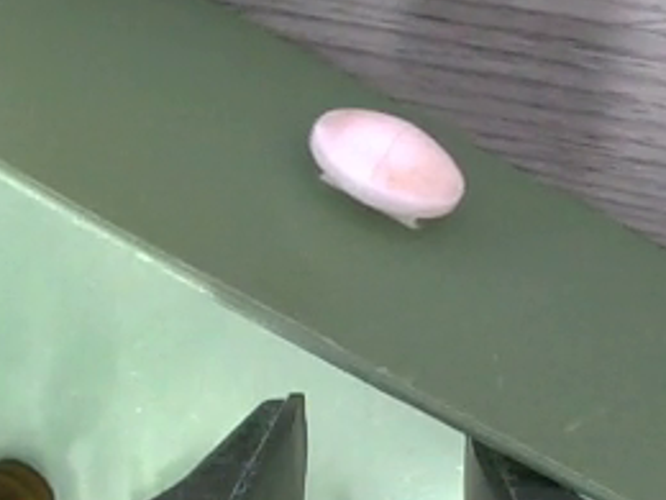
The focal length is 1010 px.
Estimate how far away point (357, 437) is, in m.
0.199
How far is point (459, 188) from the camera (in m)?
0.135
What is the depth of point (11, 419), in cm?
21.9
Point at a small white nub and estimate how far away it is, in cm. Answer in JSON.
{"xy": [375, 157], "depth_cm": 13.0}
